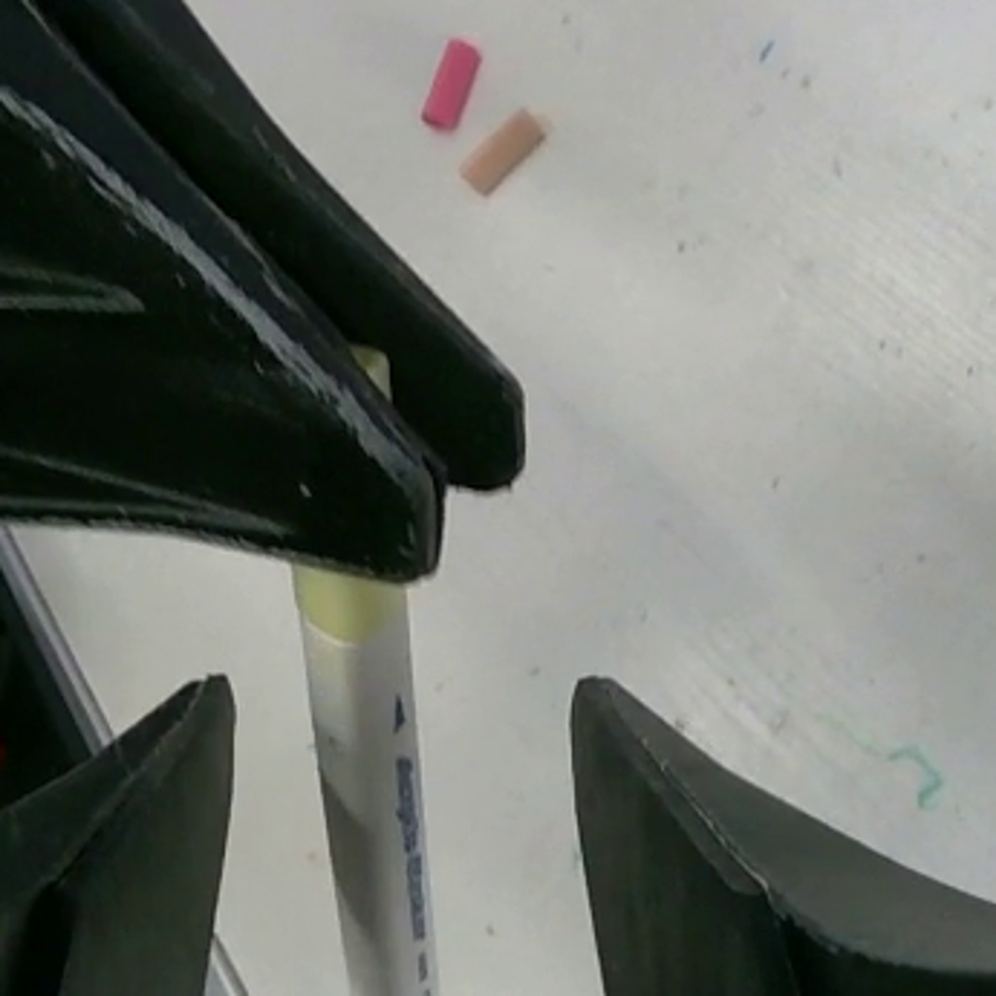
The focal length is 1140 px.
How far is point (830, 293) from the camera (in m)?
0.318
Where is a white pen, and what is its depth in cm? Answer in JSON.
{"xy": [359, 636], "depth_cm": 12.4}
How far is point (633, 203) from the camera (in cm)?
36.1
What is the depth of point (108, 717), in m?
0.475
